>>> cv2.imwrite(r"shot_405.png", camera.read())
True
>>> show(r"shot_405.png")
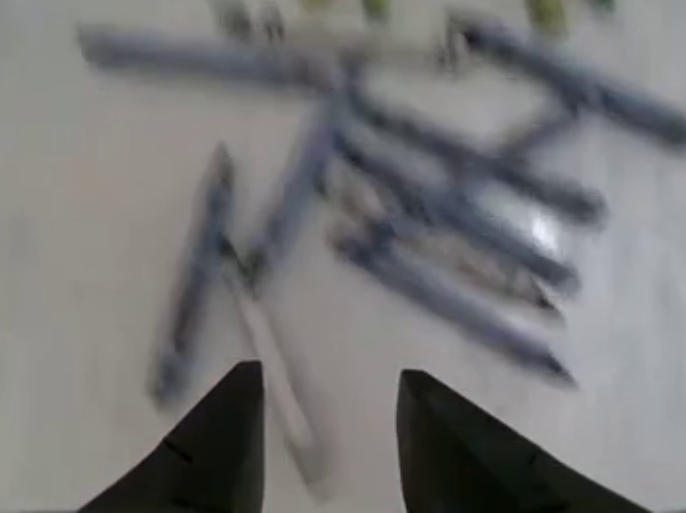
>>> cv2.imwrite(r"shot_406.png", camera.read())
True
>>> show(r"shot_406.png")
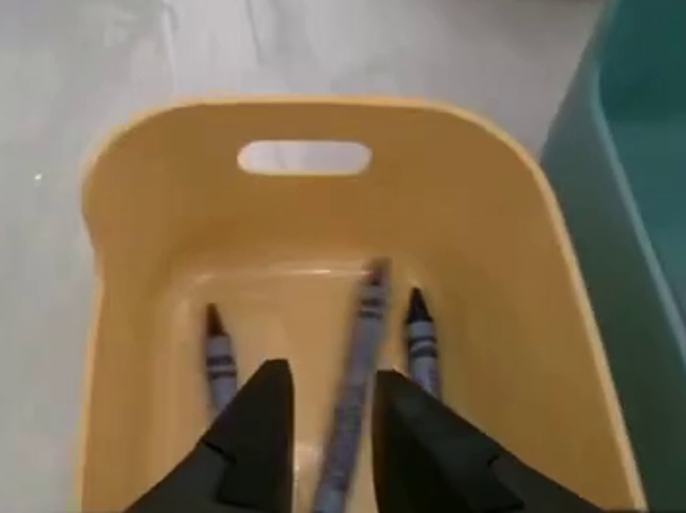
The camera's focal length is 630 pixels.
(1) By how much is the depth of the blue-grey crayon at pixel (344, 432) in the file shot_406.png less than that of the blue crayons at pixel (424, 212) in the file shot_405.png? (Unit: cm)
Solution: 3.5 cm.
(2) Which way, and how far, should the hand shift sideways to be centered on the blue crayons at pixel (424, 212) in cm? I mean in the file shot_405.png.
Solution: 3.9 cm to the right.
